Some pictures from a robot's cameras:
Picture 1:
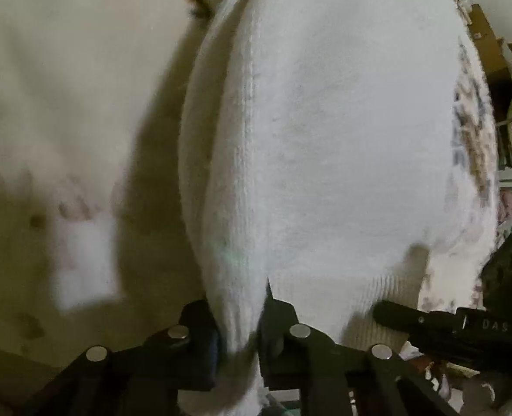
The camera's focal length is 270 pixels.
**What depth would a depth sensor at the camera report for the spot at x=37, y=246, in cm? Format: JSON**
{"answer_cm": 10.8}

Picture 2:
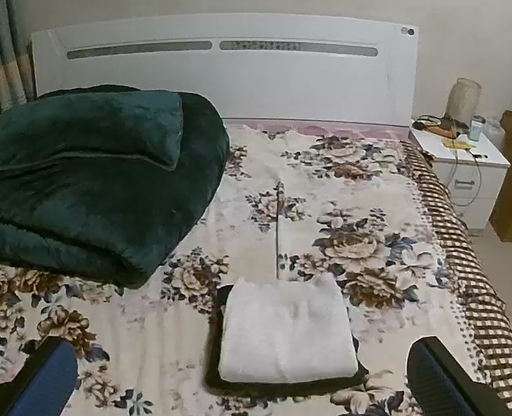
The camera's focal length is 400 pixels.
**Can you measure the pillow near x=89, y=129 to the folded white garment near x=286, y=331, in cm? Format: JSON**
{"answer_cm": 80.9}

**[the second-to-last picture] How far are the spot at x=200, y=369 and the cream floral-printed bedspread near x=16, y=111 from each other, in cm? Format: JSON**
{"answer_cm": 15.9}

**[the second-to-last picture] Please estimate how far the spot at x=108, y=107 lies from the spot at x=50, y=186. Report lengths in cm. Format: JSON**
{"answer_cm": 5.4}

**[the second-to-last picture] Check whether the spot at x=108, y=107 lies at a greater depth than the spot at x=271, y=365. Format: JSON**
{"answer": true}

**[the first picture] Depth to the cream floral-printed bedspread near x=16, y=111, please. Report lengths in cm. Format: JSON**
{"answer_cm": 9.7}

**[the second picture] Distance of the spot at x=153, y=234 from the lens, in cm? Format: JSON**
{"answer_cm": 95.4}

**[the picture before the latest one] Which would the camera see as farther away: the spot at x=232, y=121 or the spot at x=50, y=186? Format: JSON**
{"answer": "spot at x=50, y=186"}

